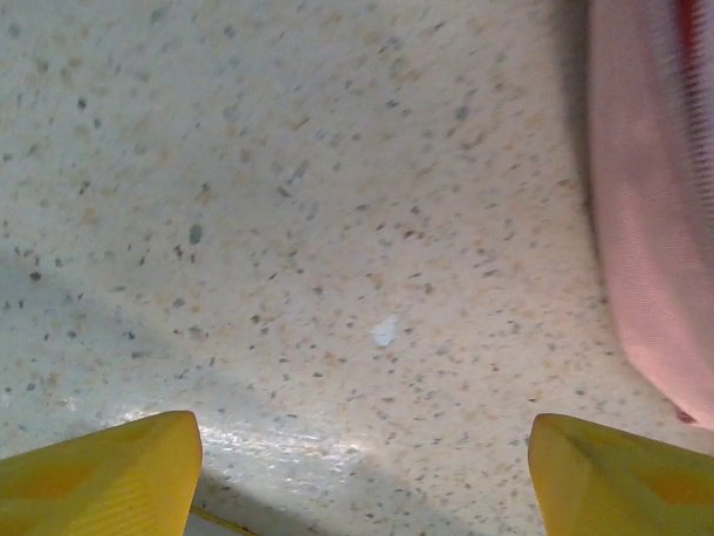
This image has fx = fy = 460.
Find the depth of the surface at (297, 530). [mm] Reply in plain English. In this image, the depth of the surface at (297, 530) is roughly 149 millimeters.
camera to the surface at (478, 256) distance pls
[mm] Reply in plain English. Looking through the camera, the surface at (478, 256) is about 147 millimeters away.
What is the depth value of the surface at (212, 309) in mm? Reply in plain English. The estimated depth of the surface at (212, 309) from the camera is 130 millimeters.
